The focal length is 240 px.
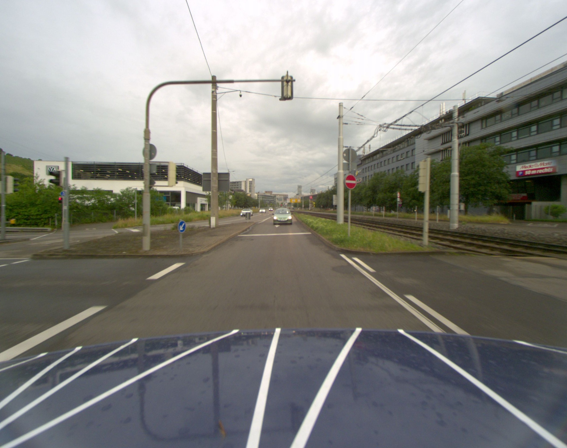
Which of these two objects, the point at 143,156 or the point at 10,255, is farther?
the point at 10,255

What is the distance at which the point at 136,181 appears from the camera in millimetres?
58412

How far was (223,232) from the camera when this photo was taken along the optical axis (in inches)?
611

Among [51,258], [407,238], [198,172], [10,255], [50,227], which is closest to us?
[51,258]

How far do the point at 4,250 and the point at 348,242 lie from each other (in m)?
14.4

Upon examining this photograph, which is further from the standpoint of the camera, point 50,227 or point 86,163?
point 86,163

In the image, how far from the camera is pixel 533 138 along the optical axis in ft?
111

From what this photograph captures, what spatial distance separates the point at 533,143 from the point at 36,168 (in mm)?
98611

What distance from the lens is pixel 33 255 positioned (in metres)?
8.77

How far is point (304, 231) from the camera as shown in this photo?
643 inches

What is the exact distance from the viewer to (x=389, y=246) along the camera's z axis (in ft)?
27.1

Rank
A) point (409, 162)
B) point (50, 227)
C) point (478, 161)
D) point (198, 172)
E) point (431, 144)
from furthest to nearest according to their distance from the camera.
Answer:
point (198, 172) > point (409, 162) > point (431, 144) > point (478, 161) > point (50, 227)

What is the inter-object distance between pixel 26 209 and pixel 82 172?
50994 millimetres

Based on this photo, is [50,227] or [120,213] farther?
[120,213]

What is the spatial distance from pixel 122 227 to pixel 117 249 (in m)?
17.3

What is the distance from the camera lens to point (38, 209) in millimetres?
20678

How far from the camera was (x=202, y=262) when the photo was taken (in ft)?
24.7

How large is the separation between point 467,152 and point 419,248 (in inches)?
1287

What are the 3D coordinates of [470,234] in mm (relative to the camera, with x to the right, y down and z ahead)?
(11732, 619, 15371)

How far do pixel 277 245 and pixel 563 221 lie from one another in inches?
1451

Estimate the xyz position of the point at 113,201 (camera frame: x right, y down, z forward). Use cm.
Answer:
(-2092, -275, 2858)

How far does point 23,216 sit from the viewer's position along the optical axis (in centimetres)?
2013

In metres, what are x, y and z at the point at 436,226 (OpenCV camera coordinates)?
(12.28, 0.15, 19.54)
